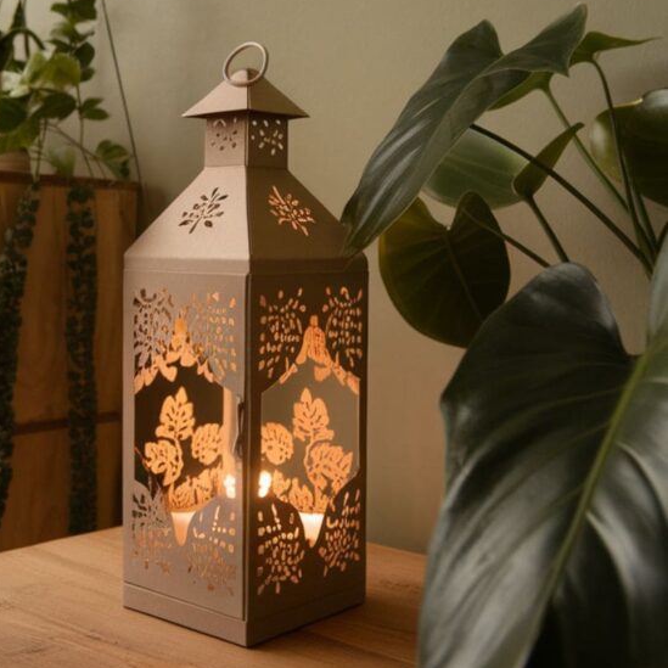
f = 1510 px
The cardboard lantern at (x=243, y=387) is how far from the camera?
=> Roughly 109.6 cm.
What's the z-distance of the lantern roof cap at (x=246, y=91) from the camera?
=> Roughly 116.6 cm.
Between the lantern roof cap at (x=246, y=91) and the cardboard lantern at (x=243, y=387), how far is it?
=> Roughly 22.9 cm.
